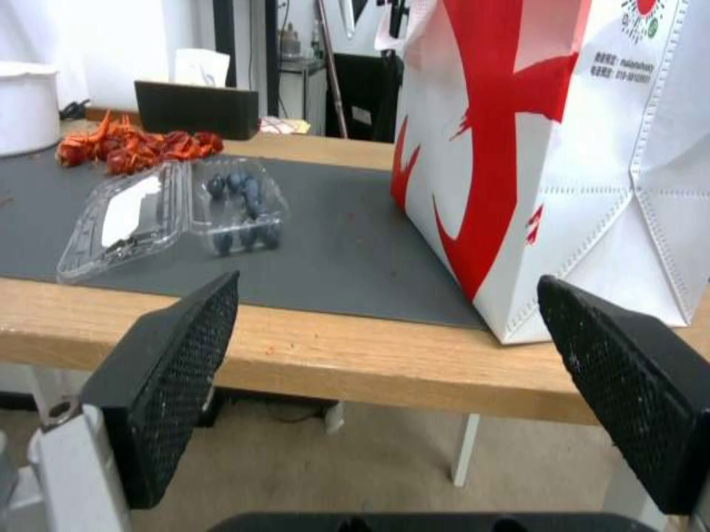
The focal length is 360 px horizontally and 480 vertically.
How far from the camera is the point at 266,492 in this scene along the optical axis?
3.407ft

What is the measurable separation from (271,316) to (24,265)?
0.240m

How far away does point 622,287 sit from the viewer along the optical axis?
0.288m

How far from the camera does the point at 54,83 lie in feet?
1.951

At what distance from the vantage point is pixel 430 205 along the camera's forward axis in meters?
0.379

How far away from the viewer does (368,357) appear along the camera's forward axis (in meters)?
0.263

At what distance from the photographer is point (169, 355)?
0.264 ft

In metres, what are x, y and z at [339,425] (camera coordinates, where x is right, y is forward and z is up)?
(-0.057, 1.249, -0.412)

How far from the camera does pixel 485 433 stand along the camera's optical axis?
1284 mm

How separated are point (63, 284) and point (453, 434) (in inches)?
47.71

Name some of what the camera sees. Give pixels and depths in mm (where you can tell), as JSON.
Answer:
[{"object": "red-and-white takeout bag", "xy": [562, 147], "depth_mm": 229}, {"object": "clear takeout container", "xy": [239, 203]}]

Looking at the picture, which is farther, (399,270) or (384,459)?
(384,459)

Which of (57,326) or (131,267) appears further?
(131,267)

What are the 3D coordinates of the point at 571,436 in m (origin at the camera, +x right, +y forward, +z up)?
(0.793, 1.313, -0.467)

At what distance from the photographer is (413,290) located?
340 mm

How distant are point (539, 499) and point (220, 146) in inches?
46.49

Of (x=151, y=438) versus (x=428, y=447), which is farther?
(x=428, y=447)

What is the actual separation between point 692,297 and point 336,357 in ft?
1.032
